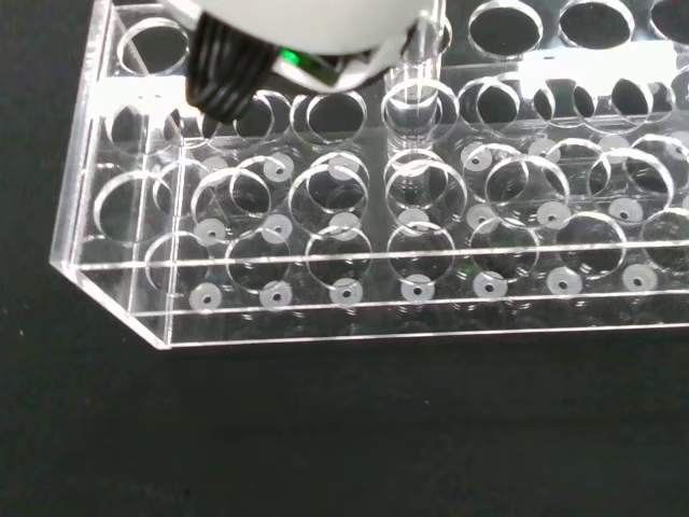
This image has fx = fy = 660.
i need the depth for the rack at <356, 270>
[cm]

23

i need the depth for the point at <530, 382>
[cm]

21

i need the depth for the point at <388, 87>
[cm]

19

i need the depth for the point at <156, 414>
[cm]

22

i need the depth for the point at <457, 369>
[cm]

22

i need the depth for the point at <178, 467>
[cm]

21

